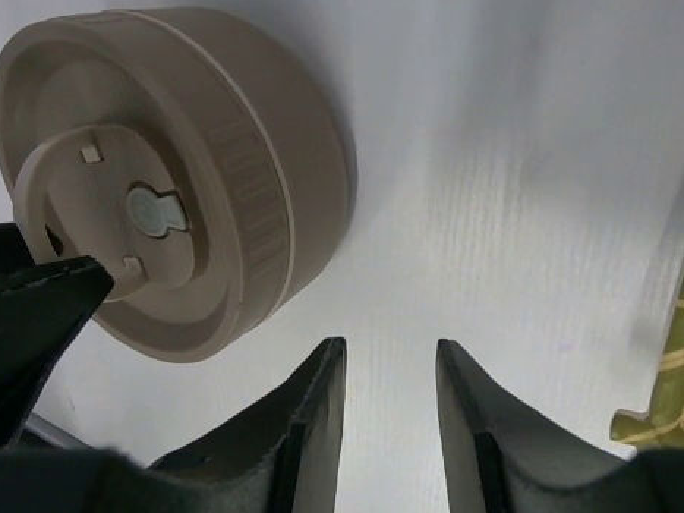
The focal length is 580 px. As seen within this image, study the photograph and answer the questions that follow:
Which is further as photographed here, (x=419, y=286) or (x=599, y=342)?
(x=419, y=286)

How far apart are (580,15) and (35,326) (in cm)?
16.8

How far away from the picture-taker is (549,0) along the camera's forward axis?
5.84 inches

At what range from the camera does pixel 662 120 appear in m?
0.144

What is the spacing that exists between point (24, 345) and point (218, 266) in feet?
0.184

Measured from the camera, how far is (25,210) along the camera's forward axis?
19.0 cm

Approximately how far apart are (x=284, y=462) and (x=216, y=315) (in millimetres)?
119

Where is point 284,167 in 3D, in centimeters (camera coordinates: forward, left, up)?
(17.3, 1.7, 2.6)

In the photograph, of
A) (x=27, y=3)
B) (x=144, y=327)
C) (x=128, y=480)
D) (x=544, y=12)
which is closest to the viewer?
(x=128, y=480)

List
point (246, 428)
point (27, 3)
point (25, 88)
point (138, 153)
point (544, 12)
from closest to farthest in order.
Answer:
1. point (246, 428)
2. point (544, 12)
3. point (138, 153)
4. point (25, 88)
5. point (27, 3)

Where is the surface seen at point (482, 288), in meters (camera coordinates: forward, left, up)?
(0.198, -0.049, -0.011)

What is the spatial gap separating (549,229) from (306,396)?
10.7 centimetres

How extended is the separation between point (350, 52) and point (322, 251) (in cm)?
6.7

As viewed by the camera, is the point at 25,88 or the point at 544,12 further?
the point at 25,88

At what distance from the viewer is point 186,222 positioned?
0.174 m

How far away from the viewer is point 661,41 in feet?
0.449

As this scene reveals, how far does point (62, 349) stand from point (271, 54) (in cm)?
11.1

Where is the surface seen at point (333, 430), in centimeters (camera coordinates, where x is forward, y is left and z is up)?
(11.8, 0.2, -3.6)

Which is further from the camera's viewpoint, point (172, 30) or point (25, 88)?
point (25, 88)

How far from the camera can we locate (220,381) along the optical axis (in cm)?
32.1

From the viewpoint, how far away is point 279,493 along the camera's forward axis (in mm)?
67

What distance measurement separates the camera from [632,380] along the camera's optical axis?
17.9 cm

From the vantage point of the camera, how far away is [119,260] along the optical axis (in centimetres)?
20.1
